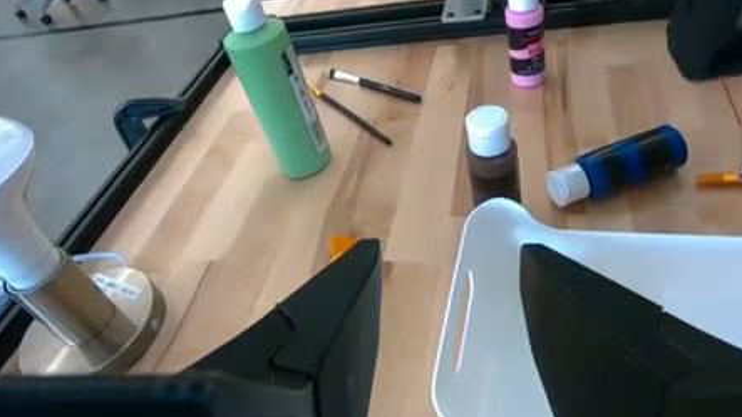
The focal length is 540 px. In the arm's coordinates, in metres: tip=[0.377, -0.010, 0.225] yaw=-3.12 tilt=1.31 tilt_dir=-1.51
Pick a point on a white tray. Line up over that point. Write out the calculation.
White tray: pixel (699, 302)
Going straight down, the gripper lands: below the image
Offset right in the image: about 0.132 m
Offset up in the image: about 0.131 m
Image right, in the arm's axes = (cos(yaw), sin(yaw)) = (cos(-3.12), sin(-3.12)) = (-1.000, -0.022)
Image up, in the arm's axes = (-sin(yaw), cos(yaw)) = (0.022, -1.000)
Move = offset right * image right + offset up * image up = 0.132 * (-1.000, -0.022) + 0.131 * (0.022, -1.000) = (-0.129, -0.134) m
Target = tip + move = (0.377, -0.010) + (-0.129, -0.134) = (0.248, -0.144) m
Distance to move = sqrt((-0.129)^2 + (-0.134)^2) = 0.186 m
Lined up before moving (within 0.02 m)? 0.186 >= 0.02, so no
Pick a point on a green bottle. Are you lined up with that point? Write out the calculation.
Green bottle: pixel (272, 89)
Going straight down, the gripper lands: below the image
Offset right in the image: about -0.131 m
Offset up in the image: about 0.309 m
Image right, in the arm's axes = (cos(yaw), sin(yaw)) = (cos(-3.12), sin(-3.12)) = (-1.000, -0.022)
Image up, in the arm's axes = (-sin(yaw), cos(yaw)) = (0.022, -1.000)
Move = offset right * image right + offset up * image up = -0.131 * (-1.000, -0.022) + 0.309 * (0.022, -1.000) = (0.138, -0.306) m
Target = tip + move = (0.377, -0.010) + (0.138, -0.306) = (0.515, -0.316) m
Distance to move = sqrt(0.138^2 + (-0.306)^2) = 0.336 m
Lined up (within 0.02 m)? 0.336 >= 0.02, so no
